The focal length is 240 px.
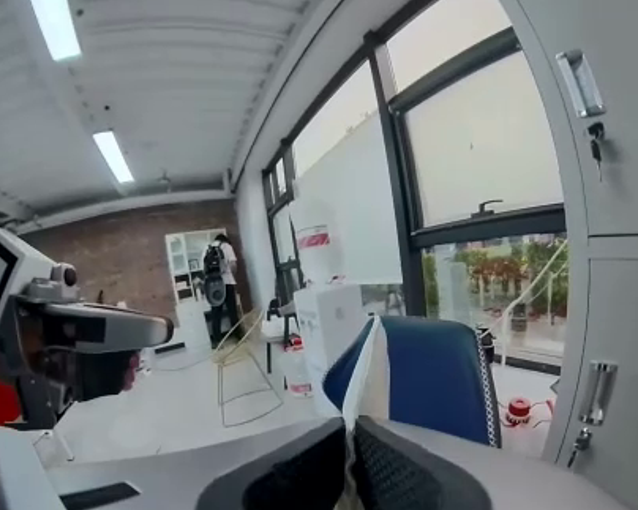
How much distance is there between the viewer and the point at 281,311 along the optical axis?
232.4 cm

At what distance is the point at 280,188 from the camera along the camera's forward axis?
3.475 metres

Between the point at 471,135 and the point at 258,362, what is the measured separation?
9.082 ft

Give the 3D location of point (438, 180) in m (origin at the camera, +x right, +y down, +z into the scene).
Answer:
(0.656, -0.439, 1.249)

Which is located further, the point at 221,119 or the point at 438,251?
the point at 221,119

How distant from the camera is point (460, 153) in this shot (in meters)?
1.105

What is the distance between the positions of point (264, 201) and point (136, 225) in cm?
232.8

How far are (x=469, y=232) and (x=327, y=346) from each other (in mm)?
944

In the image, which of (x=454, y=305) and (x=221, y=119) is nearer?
(x=454, y=305)

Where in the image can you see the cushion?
[373, 368]

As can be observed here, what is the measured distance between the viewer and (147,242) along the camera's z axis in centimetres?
383.1

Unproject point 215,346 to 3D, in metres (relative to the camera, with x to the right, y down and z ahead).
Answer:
(-1.714, 1.427, 3.589)

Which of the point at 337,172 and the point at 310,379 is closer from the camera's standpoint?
the point at 310,379

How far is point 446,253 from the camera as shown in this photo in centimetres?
129.6

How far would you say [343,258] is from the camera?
1341mm

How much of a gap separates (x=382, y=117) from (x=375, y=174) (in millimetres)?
401

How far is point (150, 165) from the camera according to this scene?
3.333 metres

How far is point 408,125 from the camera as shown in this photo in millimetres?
1385
